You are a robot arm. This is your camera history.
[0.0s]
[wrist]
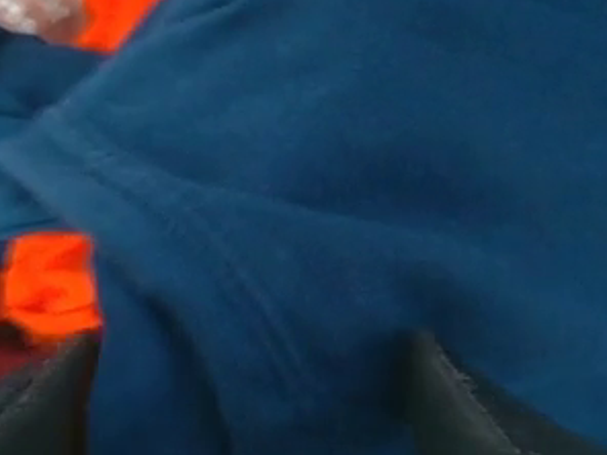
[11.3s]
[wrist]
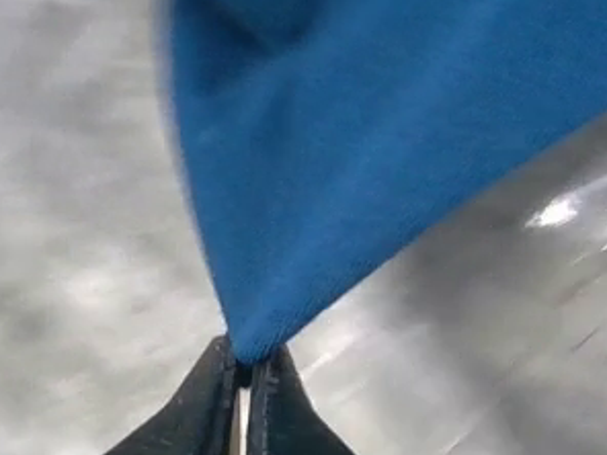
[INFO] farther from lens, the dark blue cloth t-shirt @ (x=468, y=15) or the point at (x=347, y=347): the point at (x=347, y=347)
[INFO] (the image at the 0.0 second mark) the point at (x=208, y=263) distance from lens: 12.9 centimeters
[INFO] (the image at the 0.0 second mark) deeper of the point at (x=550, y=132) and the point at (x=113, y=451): the point at (x=550, y=132)
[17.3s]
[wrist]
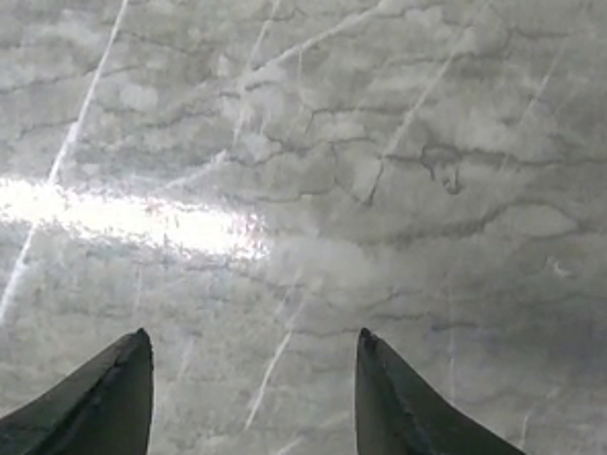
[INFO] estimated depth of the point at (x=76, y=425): 9.8 centimeters
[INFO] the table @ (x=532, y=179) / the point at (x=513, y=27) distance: 3.5 centimeters
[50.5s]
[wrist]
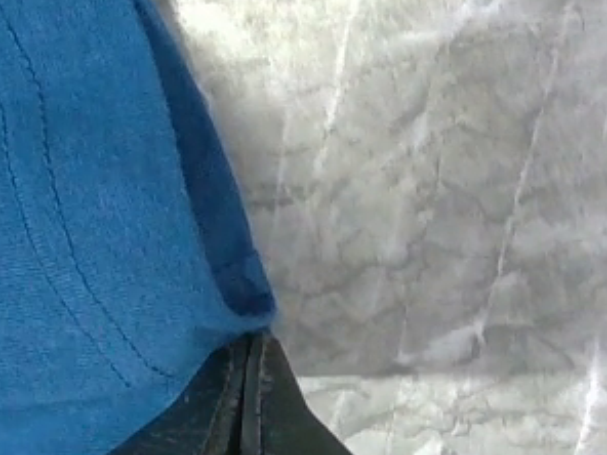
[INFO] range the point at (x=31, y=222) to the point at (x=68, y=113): 2.2 centimeters
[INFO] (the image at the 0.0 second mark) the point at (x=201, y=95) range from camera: 15.0 centimeters
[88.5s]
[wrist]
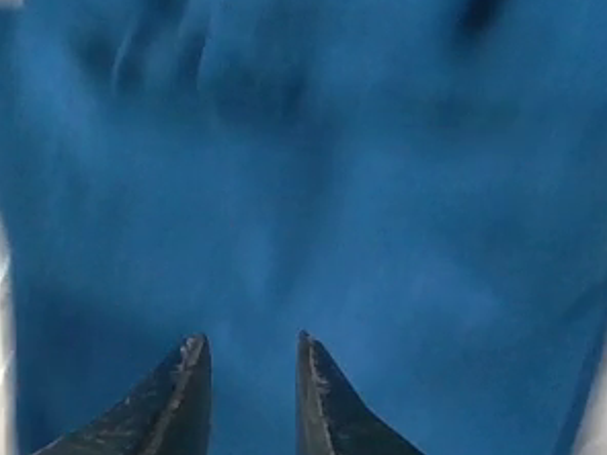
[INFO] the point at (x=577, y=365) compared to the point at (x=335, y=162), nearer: the point at (x=577, y=365)
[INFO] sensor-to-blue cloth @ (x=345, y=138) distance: 20.8 centimeters
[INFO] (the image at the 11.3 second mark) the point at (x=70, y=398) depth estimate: 23.2 centimeters
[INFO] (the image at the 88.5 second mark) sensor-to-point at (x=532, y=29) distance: 17.6 centimeters
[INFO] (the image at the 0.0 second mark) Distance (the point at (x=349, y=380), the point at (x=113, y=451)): 4.1 centimeters
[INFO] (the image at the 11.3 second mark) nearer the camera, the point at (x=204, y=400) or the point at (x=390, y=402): the point at (x=204, y=400)
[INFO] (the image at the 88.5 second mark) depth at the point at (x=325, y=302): 22.1 centimeters
